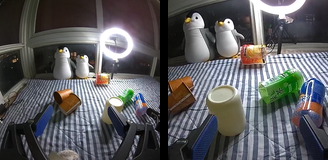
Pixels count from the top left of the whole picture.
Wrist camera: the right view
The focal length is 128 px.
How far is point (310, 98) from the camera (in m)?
0.257
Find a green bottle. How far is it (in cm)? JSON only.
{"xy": [281, 88], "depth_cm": 32.6}
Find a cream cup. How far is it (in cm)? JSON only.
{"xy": [227, 110], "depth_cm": 23.0}
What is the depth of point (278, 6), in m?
0.491
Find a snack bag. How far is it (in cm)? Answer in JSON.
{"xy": [253, 54], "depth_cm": 49.5}
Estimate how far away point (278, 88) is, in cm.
32.3
